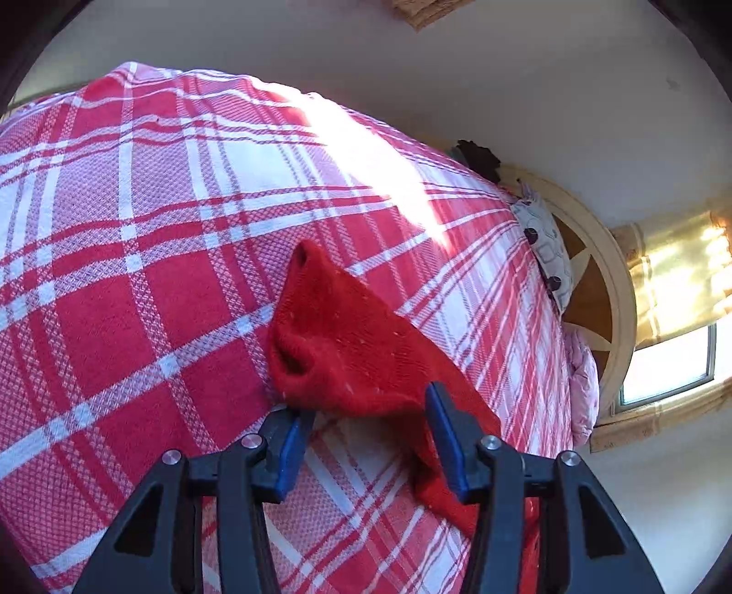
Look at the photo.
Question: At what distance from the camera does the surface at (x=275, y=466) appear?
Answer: 7.0 cm

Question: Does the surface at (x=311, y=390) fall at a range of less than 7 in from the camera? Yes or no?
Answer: yes

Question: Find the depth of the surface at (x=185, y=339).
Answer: 9.1 cm

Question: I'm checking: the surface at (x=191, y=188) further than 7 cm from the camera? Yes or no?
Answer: yes

